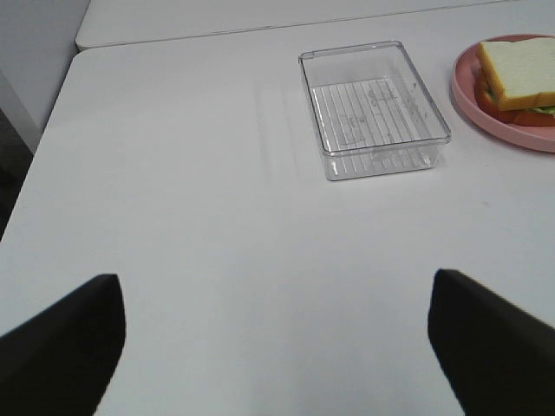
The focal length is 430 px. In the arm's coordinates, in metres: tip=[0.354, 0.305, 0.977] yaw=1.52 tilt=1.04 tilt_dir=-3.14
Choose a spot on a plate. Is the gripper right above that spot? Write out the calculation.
Plate: pixel (532, 138)
Spot straight below the gripper: below the image
Error right in the image ~ 0.260 m
Error up in the image ~ 0.282 m
Image right, in the arm's axes = (cos(yaw), sin(yaw)) = (cos(1.52), sin(1.52)) = (0.051, 0.999)
Image up, in the arm's axes = (-sin(yaw), cos(yaw)) = (-0.999, 0.051)
Move = error right * image right + error up * image up = 0.260 * (0.051, 0.999) + 0.282 * (-0.999, 0.051) = (-0.268, 0.274) m
New position = tip + move = (0.354, 0.305) + (-0.268, 0.274) = (0.086, 0.579) m
Length of the move = sqrt((-0.268)**2 + 0.274**2) = 0.383 m
Lined up (within 0.02 m)? 0.383 >= 0.02, so no
